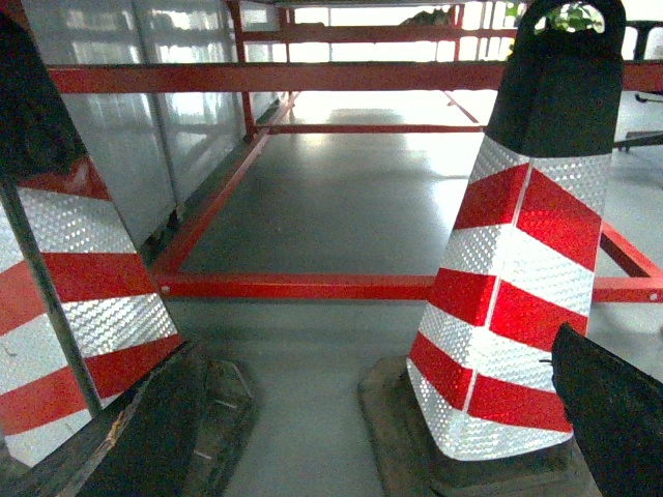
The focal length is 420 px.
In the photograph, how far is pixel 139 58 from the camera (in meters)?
1.076

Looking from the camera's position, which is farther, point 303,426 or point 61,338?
point 303,426

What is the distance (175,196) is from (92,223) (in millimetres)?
893

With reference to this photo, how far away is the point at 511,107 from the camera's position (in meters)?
0.438

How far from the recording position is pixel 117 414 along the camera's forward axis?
72 mm

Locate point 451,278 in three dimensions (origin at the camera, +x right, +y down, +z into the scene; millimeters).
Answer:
(149, 27, 568)

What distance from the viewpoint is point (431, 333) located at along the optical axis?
62.9 cm

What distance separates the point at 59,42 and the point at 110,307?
24.51 inches

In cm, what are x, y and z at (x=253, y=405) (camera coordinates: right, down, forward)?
(-15.3, 25.6, 72.4)

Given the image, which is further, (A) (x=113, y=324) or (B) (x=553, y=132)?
(A) (x=113, y=324)

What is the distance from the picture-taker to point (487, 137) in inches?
19.04

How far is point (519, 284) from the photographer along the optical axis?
1.545 feet

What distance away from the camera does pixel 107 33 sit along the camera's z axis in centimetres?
94.0

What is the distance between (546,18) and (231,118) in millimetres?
1624

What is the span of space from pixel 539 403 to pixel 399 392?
26.2 centimetres

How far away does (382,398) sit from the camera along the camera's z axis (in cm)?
75.5

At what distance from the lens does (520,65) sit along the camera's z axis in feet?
1.390

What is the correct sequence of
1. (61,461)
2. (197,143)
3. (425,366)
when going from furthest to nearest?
(197,143), (425,366), (61,461)

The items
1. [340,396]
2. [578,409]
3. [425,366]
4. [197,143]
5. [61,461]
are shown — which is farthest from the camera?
[197,143]

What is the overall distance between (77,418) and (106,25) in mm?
883

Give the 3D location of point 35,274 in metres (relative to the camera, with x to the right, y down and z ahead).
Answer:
(-0.295, 0.016, 0.401)

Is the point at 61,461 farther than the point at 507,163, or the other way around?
the point at 507,163
